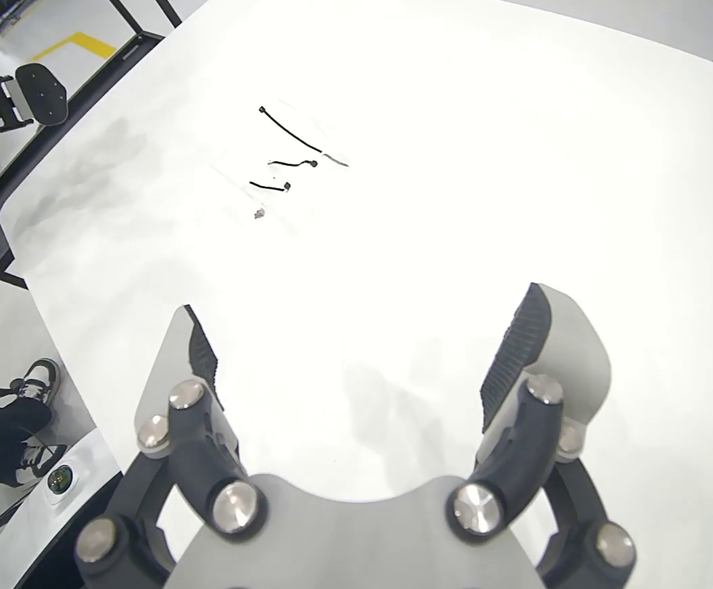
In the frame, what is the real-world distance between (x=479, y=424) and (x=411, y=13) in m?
0.454

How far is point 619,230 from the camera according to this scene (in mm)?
220

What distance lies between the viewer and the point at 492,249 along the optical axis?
0.803ft

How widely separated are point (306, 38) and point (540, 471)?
1.648 ft

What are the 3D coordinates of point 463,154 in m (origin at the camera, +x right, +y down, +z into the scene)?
(0.095, -0.126, 0.279)

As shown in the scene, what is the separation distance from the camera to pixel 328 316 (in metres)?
0.263

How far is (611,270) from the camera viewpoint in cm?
21.4

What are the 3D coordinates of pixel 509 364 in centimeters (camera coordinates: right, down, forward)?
(4.1, 1.9, 8.8)

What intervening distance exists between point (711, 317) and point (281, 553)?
0.906 feet

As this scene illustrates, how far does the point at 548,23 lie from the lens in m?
0.303

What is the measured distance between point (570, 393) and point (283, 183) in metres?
0.302

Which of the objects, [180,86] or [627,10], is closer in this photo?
[180,86]

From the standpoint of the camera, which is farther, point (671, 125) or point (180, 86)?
point (180, 86)

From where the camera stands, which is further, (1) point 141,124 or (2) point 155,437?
(1) point 141,124

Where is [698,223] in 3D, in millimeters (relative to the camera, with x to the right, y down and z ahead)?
(246, -49, 205)

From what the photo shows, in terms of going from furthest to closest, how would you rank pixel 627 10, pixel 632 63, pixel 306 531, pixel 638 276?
pixel 627 10, pixel 632 63, pixel 638 276, pixel 306 531

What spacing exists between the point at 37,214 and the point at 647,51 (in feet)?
2.431

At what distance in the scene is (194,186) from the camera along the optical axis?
35.0 cm

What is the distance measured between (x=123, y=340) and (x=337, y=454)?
23.0cm

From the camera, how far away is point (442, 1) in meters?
0.350

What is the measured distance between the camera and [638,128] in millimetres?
239

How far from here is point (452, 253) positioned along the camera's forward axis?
0.253 meters

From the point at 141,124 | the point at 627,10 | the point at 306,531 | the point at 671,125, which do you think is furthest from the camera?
the point at 627,10
